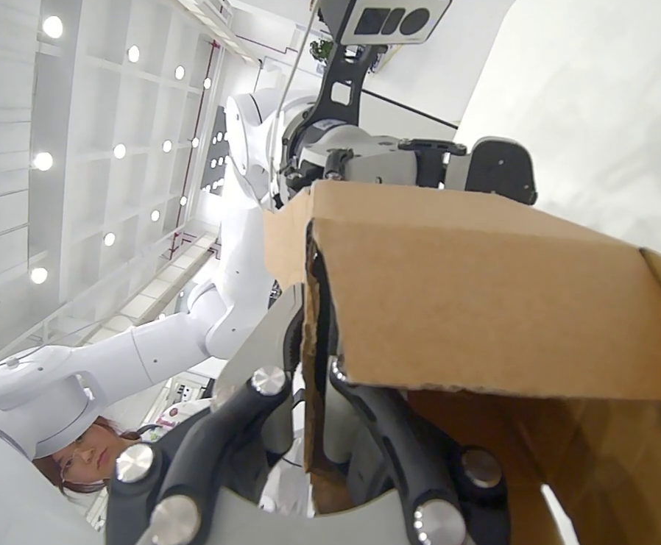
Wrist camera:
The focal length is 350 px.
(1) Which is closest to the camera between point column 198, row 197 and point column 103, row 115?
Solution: point column 103, row 115
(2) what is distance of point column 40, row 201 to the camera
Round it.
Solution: 4.4 m
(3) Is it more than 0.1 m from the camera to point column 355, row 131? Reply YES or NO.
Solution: YES
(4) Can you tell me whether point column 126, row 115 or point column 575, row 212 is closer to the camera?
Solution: point column 575, row 212
